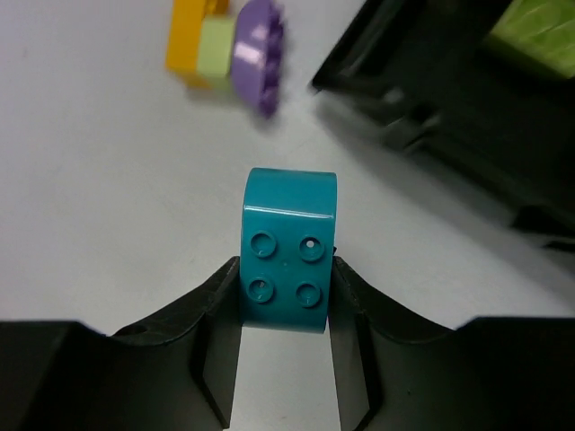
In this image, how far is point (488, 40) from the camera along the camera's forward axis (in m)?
0.20

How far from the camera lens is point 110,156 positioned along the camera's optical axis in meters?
0.23

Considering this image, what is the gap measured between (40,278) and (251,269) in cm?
20.4

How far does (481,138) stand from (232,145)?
0.14 metres

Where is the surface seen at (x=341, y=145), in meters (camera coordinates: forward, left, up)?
(0.216, -0.035, 0.042)

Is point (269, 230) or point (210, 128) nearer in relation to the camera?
point (269, 230)

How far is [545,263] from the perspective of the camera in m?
0.20

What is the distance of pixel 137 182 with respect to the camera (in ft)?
0.77

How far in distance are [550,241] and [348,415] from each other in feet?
0.59

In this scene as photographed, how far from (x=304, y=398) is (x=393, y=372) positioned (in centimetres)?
19.8

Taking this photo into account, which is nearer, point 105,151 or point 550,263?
point 550,263

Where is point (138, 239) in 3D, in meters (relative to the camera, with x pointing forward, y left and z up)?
(0.235, 0.097, -0.017)

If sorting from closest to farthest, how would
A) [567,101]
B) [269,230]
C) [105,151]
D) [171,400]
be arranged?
[171,400] < [269,230] < [567,101] < [105,151]

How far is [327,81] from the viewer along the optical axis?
18.1 centimetres

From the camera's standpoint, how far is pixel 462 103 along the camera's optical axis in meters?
0.21

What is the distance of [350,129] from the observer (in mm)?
215

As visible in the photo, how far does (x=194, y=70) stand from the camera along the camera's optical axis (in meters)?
0.20
